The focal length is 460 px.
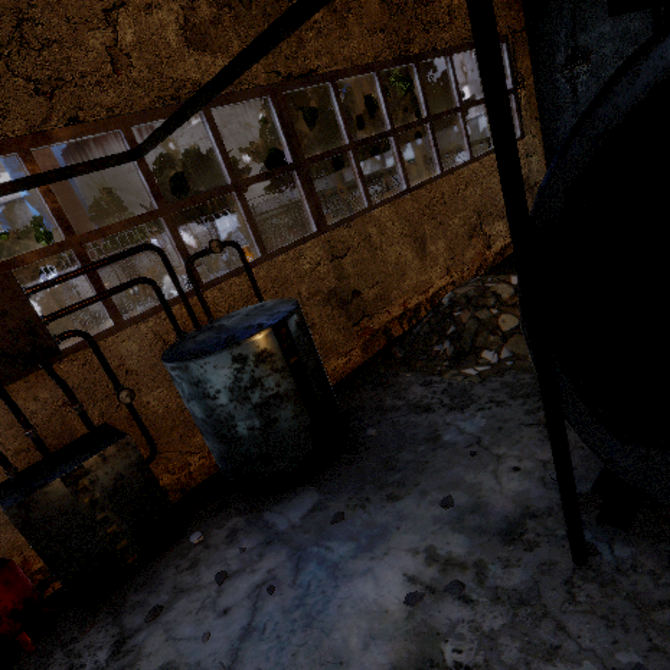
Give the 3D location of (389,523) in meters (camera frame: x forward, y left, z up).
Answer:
(4.82, -0.60, -2.06)

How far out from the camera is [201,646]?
411cm

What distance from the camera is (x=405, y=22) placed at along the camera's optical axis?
33.1ft

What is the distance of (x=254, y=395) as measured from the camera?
560 cm

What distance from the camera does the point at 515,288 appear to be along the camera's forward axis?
8390 millimetres

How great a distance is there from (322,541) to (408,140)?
20991mm

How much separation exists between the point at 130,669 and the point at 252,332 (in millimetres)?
3701

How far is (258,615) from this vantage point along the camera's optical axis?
13.9 ft

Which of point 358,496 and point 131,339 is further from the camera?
point 131,339

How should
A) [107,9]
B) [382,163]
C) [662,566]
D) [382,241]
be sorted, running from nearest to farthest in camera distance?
[662,566] → [107,9] → [382,241] → [382,163]

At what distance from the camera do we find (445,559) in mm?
4137

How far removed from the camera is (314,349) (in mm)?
6361

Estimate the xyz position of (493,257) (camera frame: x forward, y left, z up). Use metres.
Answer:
(12.52, -4.19, 2.00)

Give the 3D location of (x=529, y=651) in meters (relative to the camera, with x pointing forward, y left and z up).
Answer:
(3.14, -1.41, -2.30)

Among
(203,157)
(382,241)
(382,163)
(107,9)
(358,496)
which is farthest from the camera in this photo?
(203,157)

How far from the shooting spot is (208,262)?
1083 inches

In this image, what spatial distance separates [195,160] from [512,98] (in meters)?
31.2

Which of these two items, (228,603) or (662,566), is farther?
(228,603)

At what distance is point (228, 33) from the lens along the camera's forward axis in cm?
746

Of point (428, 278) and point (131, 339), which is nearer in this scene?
point (131, 339)

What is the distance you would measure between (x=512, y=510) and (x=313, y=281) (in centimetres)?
534

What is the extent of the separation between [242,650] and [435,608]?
180 cm

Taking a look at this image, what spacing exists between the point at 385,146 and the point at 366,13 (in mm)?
15739
